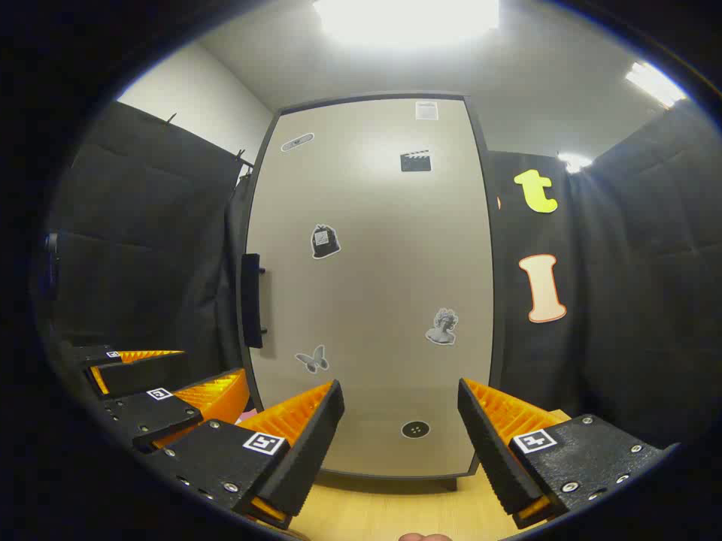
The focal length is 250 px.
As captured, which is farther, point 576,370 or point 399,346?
point 576,370

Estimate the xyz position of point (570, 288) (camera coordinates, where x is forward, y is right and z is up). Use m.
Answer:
(0.614, 0.736, -0.068)

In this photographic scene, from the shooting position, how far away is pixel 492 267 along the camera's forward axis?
276 millimetres

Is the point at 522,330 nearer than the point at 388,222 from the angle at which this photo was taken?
No

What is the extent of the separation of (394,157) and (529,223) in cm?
90.5

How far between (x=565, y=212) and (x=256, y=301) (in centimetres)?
106.4

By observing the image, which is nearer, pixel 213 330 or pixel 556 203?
pixel 556 203

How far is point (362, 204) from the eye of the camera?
329 millimetres

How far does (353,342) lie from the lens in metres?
0.311

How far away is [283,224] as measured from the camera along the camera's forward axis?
0.354 metres

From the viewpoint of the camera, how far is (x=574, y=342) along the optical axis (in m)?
0.544

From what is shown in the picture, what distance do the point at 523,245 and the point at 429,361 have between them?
93.9 cm

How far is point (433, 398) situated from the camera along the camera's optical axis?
276mm

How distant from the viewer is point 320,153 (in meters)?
0.357

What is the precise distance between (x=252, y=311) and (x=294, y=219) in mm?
165

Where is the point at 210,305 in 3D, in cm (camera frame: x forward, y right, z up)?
(95.1, -70.6, -17.3)

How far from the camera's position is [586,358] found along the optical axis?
0.463 m

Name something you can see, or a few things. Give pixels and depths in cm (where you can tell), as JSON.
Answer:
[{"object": "wooden desk", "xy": [398, 511]}, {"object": "closed cabinet door", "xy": [368, 285], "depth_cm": 31.4}]
